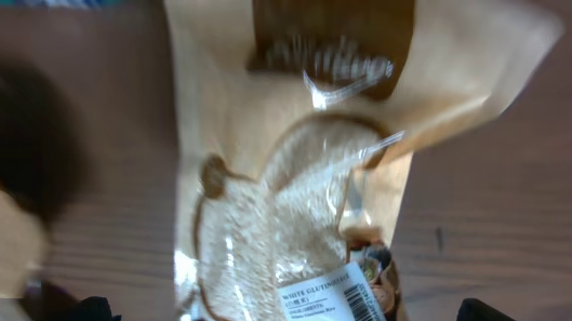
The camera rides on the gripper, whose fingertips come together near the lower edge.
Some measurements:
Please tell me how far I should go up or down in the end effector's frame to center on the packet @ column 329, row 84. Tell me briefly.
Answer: You'd move 4.7 centimeters up.
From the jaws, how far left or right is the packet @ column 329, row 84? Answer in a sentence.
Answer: The TCP must translate sideways to align with the packet @ column 329, row 84, by 2.5 centimeters to the right.
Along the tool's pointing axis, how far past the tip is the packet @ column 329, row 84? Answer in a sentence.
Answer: Along where the gripper points, the separation between its tips and the packet @ column 329, row 84 is 9.5 centimeters.
